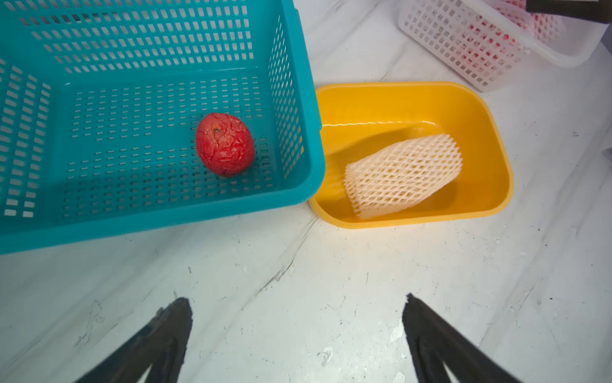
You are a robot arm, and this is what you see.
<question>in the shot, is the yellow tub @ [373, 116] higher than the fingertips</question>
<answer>Yes.</answer>
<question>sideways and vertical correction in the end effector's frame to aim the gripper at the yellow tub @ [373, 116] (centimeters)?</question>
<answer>Move the gripper 10.5 cm right and 3.5 cm up.</answer>
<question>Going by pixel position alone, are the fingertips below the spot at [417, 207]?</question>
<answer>Yes.</answer>
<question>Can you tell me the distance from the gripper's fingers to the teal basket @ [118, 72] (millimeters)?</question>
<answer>About 385 mm.</answer>
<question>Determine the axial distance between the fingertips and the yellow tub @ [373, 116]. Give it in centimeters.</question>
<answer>Something like 26.1 cm.</answer>
